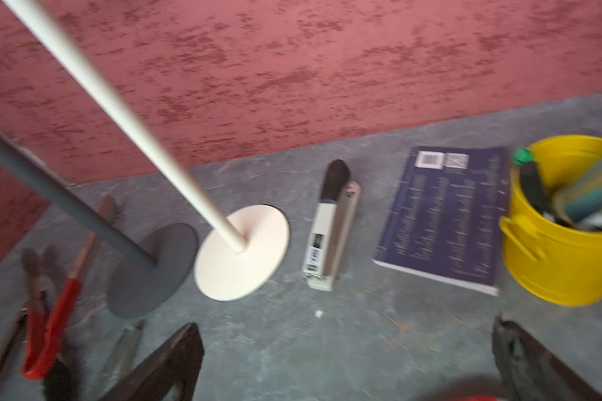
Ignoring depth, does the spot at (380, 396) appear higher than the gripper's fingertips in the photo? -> No.
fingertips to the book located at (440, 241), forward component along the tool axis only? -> 21.2 centimetres from the fingertips.
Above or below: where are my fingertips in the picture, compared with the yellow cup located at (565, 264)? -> In the picture, the fingertips are below the yellow cup located at (565, 264).
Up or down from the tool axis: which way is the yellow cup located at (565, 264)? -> The gripper should go down.
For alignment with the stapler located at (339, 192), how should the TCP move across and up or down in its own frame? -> It's 0.9 centimetres left and 10.3 centimetres down.
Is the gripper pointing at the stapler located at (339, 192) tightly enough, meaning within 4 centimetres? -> no
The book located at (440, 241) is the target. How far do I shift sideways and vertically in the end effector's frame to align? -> Move 10.8 centimetres right and 13.2 centimetres down.
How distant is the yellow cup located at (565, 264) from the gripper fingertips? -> I estimate 22.4 centimetres.
